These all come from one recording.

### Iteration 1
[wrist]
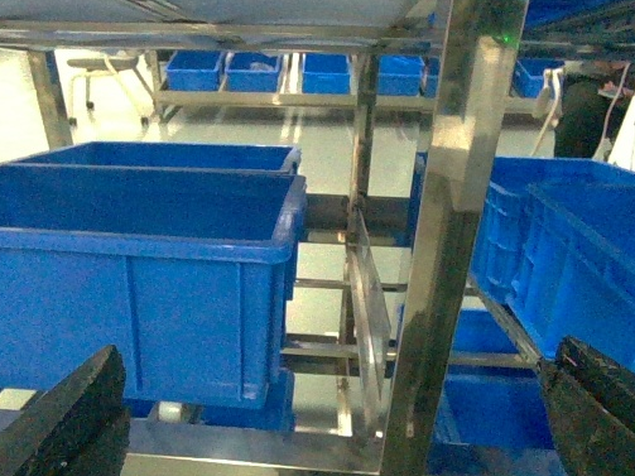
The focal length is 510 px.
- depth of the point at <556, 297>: 56.3 centimeters.

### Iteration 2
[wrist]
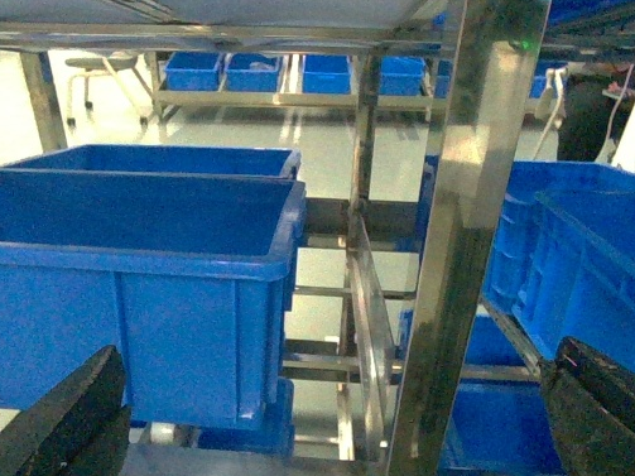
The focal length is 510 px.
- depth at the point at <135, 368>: 43.9 centimeters.
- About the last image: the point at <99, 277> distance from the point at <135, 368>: 9.1 centimeters.
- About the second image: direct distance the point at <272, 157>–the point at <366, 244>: 26.5 centimeters.
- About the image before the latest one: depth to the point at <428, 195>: 30.6 centimeters.
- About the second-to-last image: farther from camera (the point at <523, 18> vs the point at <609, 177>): The point at <609, 177>.
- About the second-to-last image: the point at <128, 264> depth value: 43.0 centimeters.
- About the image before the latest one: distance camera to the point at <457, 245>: 32.1 centimeters.
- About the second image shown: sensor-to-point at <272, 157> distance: 101.4 centimeters.
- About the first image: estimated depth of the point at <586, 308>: 50.3 centimeters.
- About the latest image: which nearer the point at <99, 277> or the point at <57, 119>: The point at <99, 277>.
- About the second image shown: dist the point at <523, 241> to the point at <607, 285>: 21.3 centimeters.
